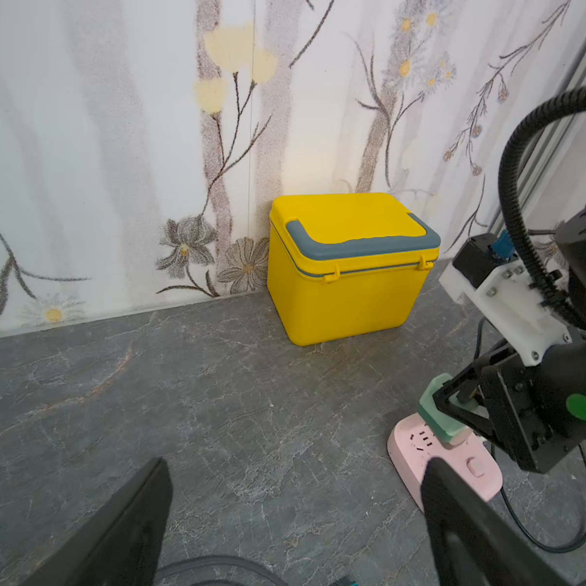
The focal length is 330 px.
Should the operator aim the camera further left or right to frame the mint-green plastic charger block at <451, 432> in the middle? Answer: Right.
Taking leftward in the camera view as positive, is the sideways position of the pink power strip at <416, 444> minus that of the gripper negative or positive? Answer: Negative.
